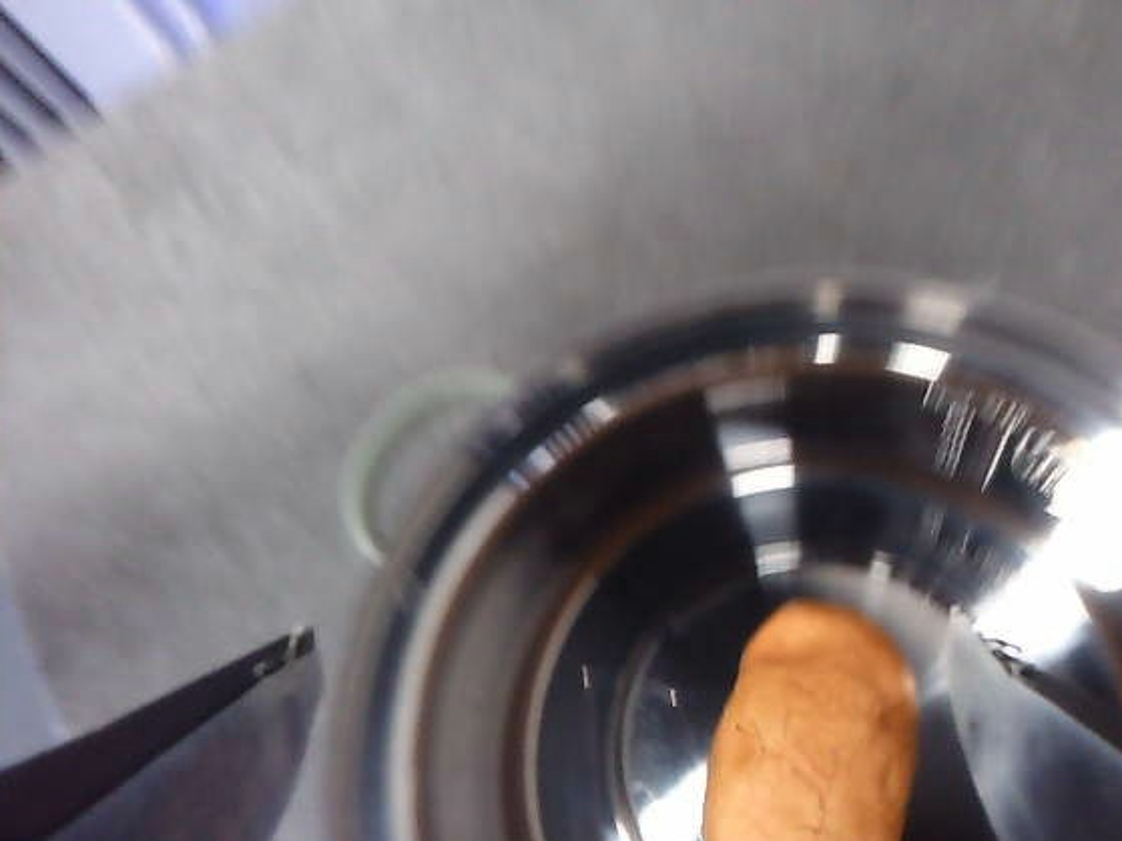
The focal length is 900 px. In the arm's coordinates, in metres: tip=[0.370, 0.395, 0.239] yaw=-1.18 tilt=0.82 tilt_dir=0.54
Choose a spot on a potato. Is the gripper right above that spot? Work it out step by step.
Potato: pixel (811, 763)
Going straight down, the gripper lands at: (709, 767)
Gap right in the image ~ 0.027 m
Gap up in the image ~ 0.000 m
Image right, in the arm's axes = (cos(yaw), sin(yaw)) = (cos(-1.18), sin(-1.18)) = (0.381, -0.925)
Image up, in the arm's axes = (-sin(yaw), cos(yaw)) = (0.925, 0.381)
Move = gap right * image right + gap up * image up = 0.027 * (0.381, -0.925) + 0.000 * (0.925, 0.381) = (0.010, -0.025) m
Target = tip + move = (0.370, 0.395) + (0.010, -0.025) = (0.380, 0.370) m
Distance to move = sqrt(0.010**2 + (-0.025)**2) = 0.027 m
Lined up (within 0.02 m)? 0.027 >= 0.02, so no
